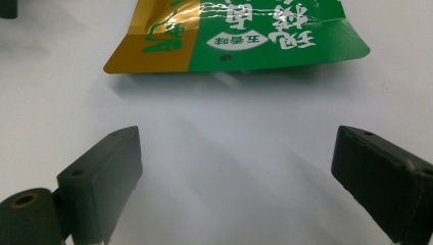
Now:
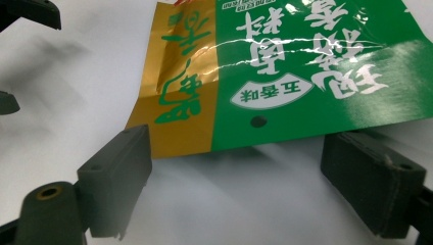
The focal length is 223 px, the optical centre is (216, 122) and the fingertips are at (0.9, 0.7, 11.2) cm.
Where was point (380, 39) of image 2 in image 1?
[318, 14]
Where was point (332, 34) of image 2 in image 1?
[288, 7]
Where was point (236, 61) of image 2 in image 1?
[214, 17]
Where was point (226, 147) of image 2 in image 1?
[199, 70]
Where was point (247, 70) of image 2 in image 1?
[222, 24]
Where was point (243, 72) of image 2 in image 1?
[219, 25]
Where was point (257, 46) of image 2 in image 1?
[233, 8]
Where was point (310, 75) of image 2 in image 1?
[268, 32]
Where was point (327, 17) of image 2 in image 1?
out of view
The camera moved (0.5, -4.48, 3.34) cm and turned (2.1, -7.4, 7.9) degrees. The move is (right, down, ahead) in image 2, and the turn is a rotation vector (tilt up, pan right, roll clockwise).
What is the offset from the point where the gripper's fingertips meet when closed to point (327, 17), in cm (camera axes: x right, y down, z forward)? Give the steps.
Same point in image 1: out of view, so can't triangulate
Estimated depth ≈ 12.3 cm
Right of the camera = (x - centre x) × depth / focal length = (327 - 216) × 12.3 / 223 = 6.1 cm
Down from the camera = (y - centre y) × depth / focal length = (17 - 122) × 12.3 / 223 = -5.8 cm
From the fingertips = (right, down, depth) - fingertips = (6.1, -5.8, 12.3) - (0.9, 0.7, 11.2) = (5.2, -6.5, 1.1) cm
Is that point where the fingertips would close? no
